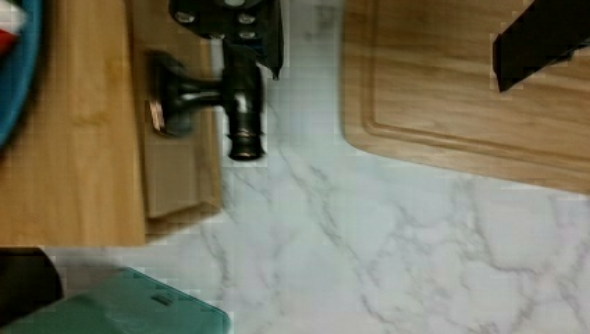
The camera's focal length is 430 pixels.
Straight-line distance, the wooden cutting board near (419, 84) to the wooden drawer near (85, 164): 229 millimeters.
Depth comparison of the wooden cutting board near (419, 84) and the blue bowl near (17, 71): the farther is the wooden cutting board.
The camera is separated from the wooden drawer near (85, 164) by 239 millimeters.
